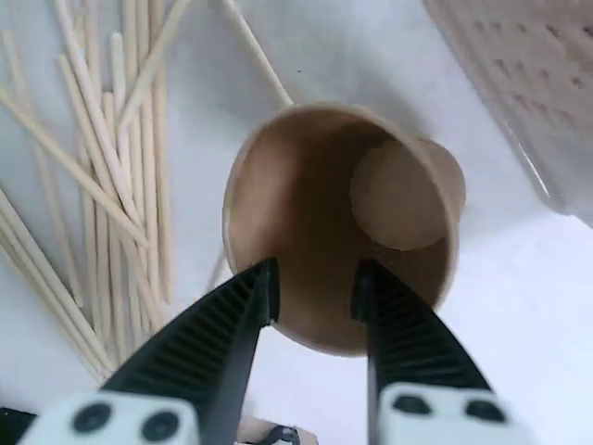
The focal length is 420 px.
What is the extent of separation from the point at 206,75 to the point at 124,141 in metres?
0.05

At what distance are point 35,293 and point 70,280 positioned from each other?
0.02 meters

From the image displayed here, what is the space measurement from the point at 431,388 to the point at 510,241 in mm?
161

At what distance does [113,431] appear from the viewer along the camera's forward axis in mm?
70

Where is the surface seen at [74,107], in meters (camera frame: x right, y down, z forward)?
(-0.103, -0.052, 0.188)

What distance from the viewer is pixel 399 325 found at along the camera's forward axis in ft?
0.34

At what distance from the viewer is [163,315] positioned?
0.24m

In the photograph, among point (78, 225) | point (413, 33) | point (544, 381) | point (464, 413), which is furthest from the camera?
point (544, 381)

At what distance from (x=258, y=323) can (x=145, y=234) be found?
0.388ft

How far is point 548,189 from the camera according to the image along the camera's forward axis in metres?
0.20

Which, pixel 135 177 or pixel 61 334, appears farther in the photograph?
pixel 61 334

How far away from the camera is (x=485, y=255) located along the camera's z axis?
220 mm

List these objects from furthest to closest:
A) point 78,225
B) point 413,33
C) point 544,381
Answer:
point 544,381 > point 78,225 > point 413,33

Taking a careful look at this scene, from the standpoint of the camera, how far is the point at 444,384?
84 millimetres

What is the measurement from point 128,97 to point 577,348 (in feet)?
0.91

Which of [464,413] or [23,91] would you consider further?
[23,91]

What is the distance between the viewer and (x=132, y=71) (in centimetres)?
18.3

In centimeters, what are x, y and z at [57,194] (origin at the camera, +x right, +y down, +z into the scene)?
(-12.1, -1.4, 20.6)

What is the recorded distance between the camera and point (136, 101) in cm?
18.7

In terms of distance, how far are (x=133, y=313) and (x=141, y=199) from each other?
7.1 centimetres

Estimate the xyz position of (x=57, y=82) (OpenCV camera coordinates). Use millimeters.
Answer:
(-109, -62, 185)

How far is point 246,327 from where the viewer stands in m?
0.11

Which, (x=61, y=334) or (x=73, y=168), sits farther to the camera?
(x=61, y=334)
